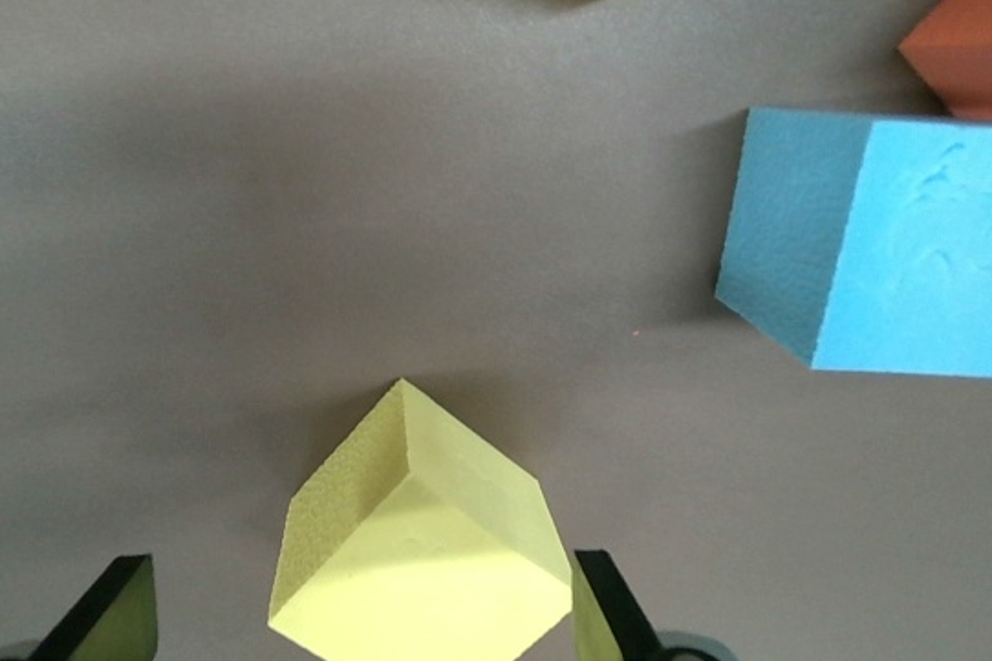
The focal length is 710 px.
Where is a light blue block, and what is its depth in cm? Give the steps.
Location: (859, 229)
Edge pixels: (851, 368), (865, 116)
Apparent size = sqrt((865 - 851)^2 + (368 - 116)^2) = 252 px
Physical size ≈ 5.9 cm
Distance = focal length * physical size / apparent size = 710 * 5.9 / 252 = 16.6 cm
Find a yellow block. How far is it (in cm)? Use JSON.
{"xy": [425, 568], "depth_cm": 18.7}
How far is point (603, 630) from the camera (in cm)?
12.2
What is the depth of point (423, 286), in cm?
22.2
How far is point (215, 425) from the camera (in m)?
0.236
